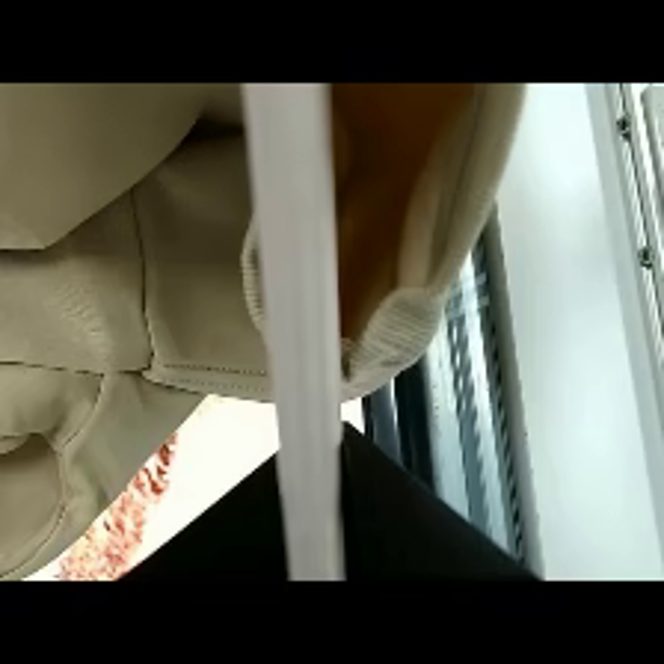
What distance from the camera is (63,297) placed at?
222mm

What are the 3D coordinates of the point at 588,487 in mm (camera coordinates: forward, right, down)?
(319, 125, 65)

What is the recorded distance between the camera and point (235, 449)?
0.934ft

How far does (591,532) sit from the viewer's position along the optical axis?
0.316 m

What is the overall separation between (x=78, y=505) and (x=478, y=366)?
17.7 cm

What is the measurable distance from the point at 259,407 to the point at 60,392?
0.084 m

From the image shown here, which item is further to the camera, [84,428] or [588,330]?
[588,330]

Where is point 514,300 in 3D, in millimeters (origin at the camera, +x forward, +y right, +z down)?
(325, 93, -19)

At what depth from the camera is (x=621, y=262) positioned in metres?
0.341

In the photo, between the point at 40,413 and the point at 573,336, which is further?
the point at 573,336

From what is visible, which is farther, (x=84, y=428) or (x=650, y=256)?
(x=650, y=256)

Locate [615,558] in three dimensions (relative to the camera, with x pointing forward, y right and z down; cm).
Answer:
(31.6, 13.6, 9.6)

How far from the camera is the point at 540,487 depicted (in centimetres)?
31.5

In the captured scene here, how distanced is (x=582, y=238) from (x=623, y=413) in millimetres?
84

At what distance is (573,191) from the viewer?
341mm

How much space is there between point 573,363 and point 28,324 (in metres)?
0.234

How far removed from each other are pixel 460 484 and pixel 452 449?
0.051ft

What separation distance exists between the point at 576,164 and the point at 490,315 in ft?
0.296

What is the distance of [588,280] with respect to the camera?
33.5cm

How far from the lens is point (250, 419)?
0.943ft

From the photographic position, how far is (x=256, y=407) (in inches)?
11.32
